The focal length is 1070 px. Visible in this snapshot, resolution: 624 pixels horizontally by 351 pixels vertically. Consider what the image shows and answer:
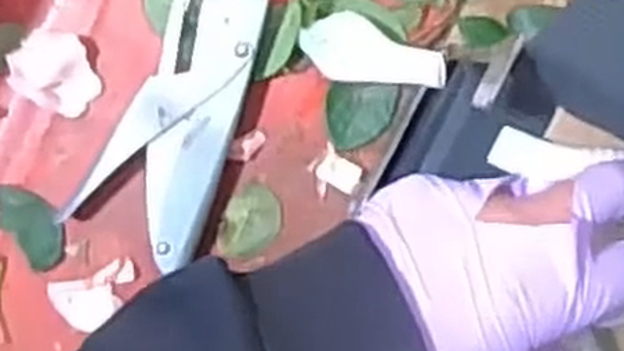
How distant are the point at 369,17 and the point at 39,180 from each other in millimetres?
194

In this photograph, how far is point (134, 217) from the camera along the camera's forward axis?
0.583 meters

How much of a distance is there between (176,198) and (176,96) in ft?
0.172

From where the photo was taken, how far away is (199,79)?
544mm

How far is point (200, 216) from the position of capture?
55.6cm

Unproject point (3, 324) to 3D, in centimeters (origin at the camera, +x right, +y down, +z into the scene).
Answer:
(-16.5, 7.9, 57.5)

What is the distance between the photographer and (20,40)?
21.85 inches

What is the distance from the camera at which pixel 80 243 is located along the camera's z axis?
1.888 feet

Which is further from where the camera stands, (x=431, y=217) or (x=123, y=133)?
(x=123, y=133)

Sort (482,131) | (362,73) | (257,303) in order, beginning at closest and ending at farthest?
(257,303) < (482,131) < (362,73)

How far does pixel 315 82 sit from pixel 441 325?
0.246m

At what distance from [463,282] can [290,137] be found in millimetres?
234

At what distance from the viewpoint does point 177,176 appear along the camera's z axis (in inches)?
21.65

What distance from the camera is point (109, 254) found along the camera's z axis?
0.581 meters

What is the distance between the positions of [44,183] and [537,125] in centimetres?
26.4

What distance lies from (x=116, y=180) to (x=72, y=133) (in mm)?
34

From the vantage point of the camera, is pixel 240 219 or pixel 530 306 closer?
pixel 530 306

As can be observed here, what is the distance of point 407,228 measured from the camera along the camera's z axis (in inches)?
14.26

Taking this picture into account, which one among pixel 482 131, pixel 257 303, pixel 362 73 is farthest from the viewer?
pixel 362 73

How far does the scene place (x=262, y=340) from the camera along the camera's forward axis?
1.079 ft

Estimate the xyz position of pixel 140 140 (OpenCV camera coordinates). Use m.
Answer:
(-0.087, -0.018, 0.547)

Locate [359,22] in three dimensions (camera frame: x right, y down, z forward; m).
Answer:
(0.024, -0.077, 0.540)

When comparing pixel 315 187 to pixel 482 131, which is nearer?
pixel 482 131
